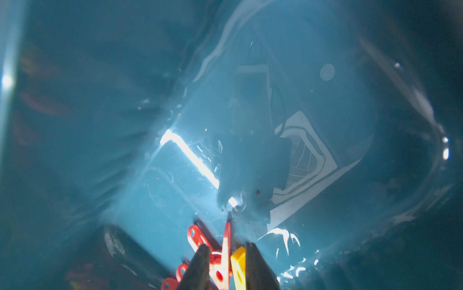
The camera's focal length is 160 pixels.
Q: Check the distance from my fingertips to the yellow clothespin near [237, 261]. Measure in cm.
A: 2 cm
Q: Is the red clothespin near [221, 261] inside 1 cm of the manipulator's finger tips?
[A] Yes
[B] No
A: [B]
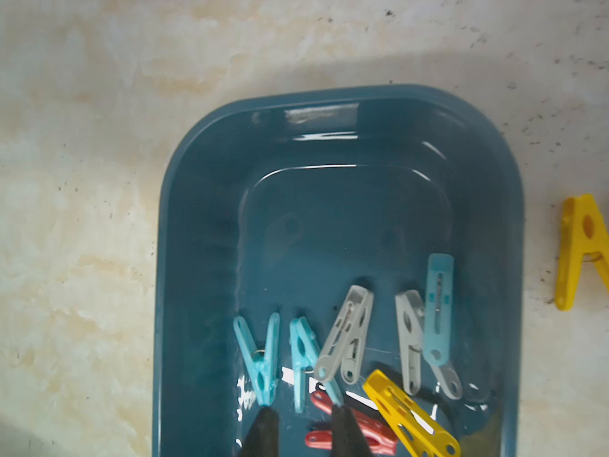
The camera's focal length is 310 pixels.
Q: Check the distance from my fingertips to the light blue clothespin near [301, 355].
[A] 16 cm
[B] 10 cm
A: [B]
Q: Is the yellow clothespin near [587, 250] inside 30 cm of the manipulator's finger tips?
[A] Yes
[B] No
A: [A]
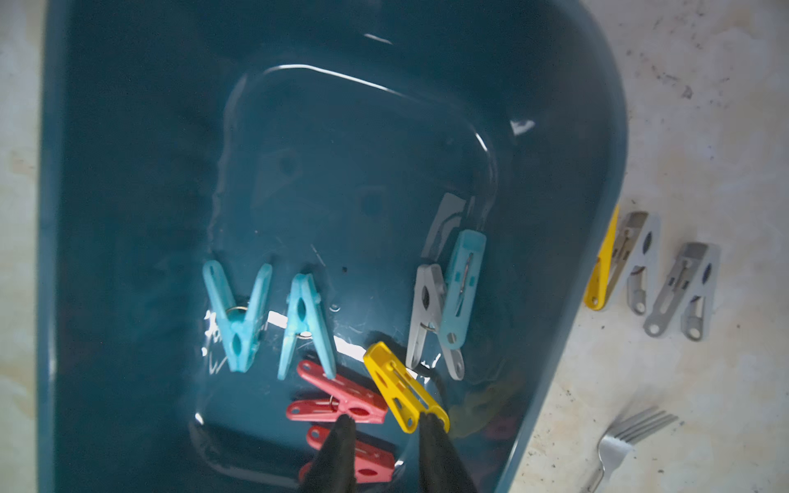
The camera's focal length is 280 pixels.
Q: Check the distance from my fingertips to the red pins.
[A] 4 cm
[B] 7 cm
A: [B]
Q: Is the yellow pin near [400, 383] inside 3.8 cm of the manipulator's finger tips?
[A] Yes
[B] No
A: [B]
